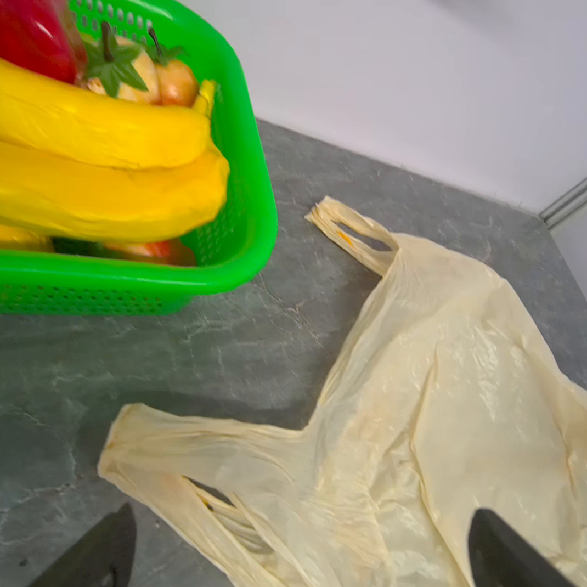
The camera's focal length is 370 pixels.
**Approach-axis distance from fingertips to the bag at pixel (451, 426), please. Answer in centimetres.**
20.1 cm or so.

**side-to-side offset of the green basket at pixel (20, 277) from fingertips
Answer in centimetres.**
About 11.7 cm to the left.

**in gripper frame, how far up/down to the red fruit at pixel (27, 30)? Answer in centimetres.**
It's 12.6 cm up.

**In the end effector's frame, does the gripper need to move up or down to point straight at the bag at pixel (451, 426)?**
Go down.

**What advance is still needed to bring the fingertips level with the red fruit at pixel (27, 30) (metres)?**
Something like 0.159 m.

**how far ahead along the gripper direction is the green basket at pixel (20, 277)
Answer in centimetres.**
9.4 cm from the fingertips.

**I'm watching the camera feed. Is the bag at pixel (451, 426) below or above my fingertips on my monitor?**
The bag at pixel (451, 426) appears above the fingertips in the photo.

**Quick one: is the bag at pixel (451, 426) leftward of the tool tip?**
No

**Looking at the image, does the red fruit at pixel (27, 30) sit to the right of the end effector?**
No

